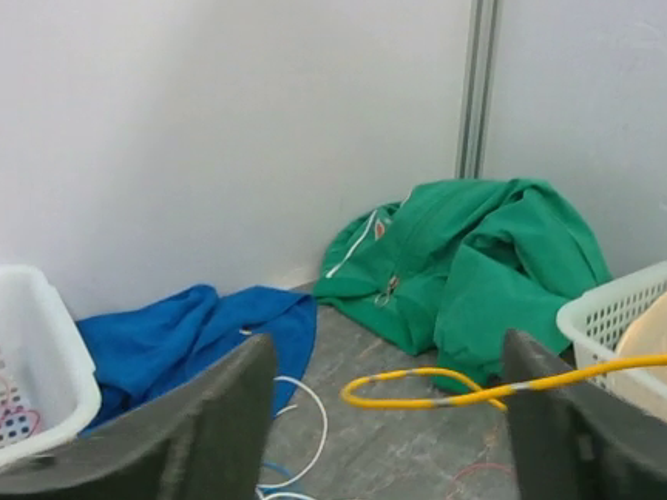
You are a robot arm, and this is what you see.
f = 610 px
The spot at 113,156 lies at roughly 616 millimeters from the camera.
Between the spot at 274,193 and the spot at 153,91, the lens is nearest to the spot at 153,91.
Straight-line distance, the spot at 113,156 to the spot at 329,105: 252 millimeters.
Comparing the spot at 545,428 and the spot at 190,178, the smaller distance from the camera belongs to the spot at 545,428.
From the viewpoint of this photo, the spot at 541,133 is 778 millimeters away.
